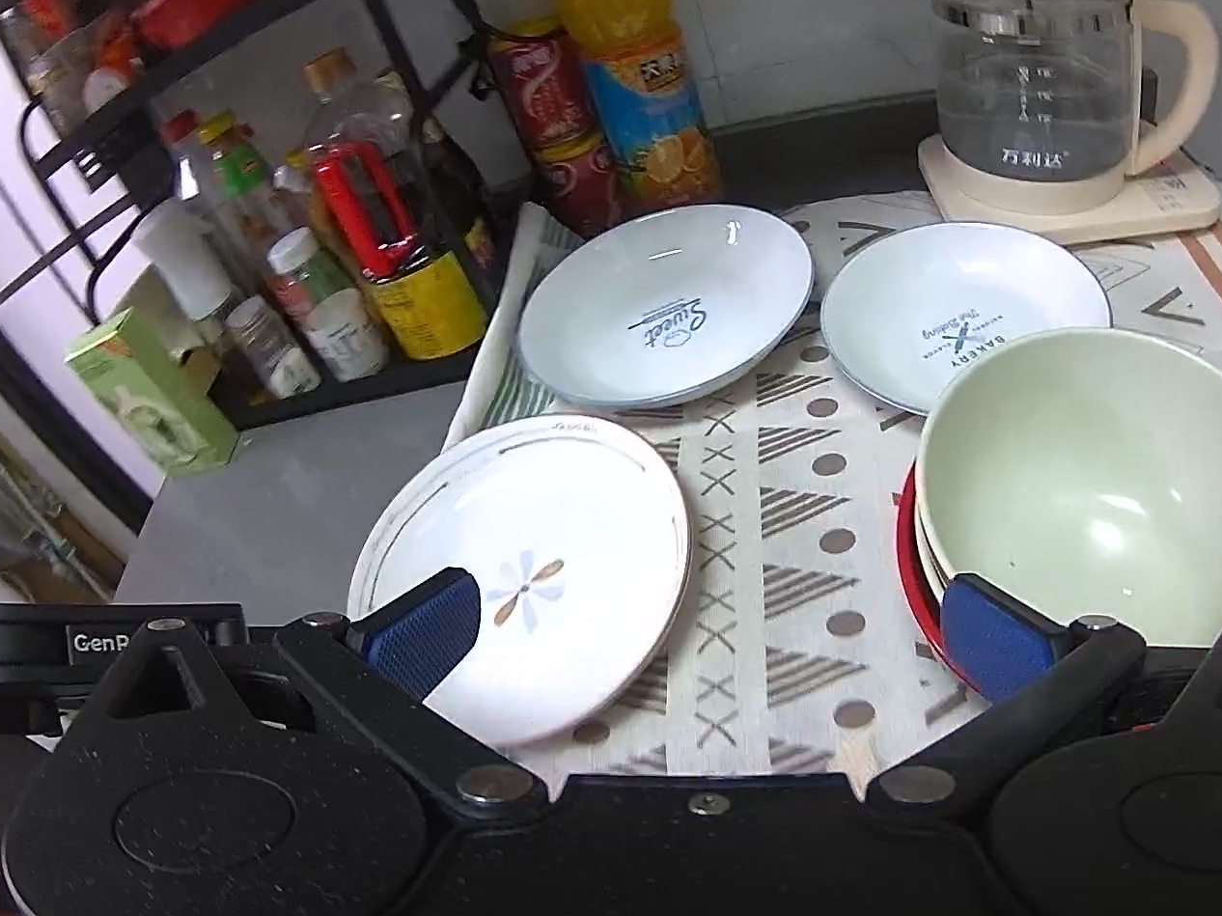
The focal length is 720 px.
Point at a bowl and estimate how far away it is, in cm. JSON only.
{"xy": [674, 304], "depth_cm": 44.9}
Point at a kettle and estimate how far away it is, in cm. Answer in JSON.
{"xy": [1043, 16], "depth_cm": 33.8}
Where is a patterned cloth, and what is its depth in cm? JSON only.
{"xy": [796, 661], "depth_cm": 29.5}
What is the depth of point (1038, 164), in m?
0.405
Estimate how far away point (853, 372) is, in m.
0.378
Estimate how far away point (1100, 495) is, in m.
0.279
